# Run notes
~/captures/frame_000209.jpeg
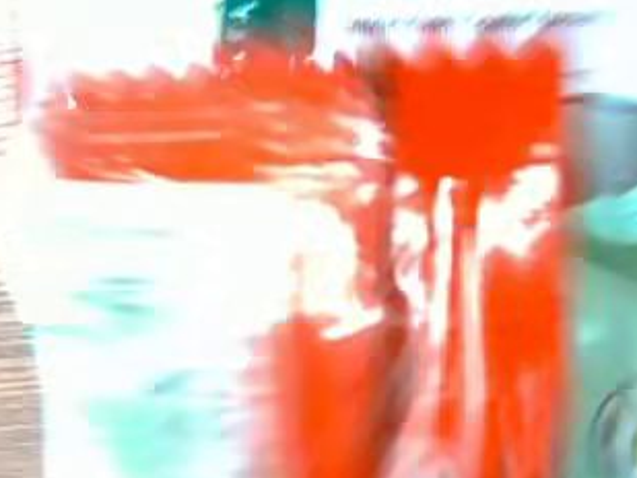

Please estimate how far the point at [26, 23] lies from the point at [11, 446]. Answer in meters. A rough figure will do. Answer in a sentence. The point at [26, 23] and the point at [11, 446] sit about 0.10 meters from each other.
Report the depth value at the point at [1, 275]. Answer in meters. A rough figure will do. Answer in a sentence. Measured from the camera, the point at [1, 275] is 0.17 meters away.
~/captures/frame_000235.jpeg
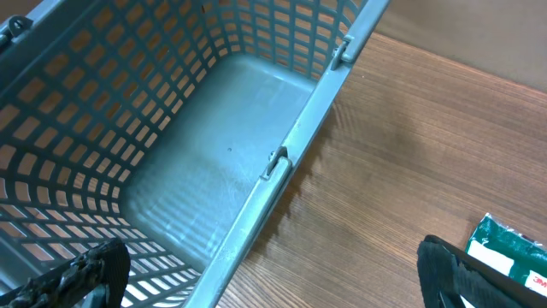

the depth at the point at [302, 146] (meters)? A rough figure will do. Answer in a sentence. The photo places the point at [302, 146] at a depth of 0.19 meters.
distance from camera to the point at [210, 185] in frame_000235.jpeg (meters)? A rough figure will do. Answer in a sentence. The point at [210, 185] in frame_000235.jpeg is at a depth of 0.44 meters.
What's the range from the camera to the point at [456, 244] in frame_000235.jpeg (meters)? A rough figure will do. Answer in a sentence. The camera depth at the point at [456, 244] in frame_000235.jpeg is 0.41 meters.
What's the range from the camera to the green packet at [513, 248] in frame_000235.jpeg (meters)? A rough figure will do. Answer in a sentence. The camera is separated from the green packet at [513, 248] in frame_000235.jpeg by 0.39 meters.
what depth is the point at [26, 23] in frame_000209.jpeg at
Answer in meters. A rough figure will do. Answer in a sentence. The point at [26, 23] in frame_000209.jpeg appears at a camera distance of 0.16 meters.
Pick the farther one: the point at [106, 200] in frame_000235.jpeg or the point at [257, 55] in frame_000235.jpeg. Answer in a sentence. Of the pair the point at [106, 200] in frame_000235.jpeg and the point at [257, 55] in frame_000235.jpeg, the one farther out is the point at [257, 55] in frame_000235.jpeg.
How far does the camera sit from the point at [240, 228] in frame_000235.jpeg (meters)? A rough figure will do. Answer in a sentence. Looking through the camera, the point at [240, 228] in frame_000235.jpeg is about 0.16 meters away.
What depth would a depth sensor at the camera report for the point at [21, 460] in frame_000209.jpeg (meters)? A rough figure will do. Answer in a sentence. The camera depth at the point at [21, 460] in frame_000209.jpeg is 0.17 meters.
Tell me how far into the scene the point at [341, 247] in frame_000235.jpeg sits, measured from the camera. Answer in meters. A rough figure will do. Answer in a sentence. The range from the camera to the point at [341, 247] in frame_000235.jpeg is 0.42 meters.
